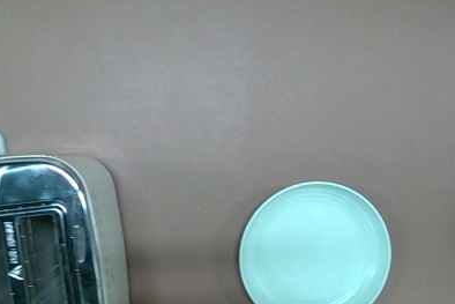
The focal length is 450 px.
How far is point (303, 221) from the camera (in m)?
0.595
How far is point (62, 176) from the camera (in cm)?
41.2
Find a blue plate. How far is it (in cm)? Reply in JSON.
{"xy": [315, 249], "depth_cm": 59.9}
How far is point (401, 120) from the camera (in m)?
0.587
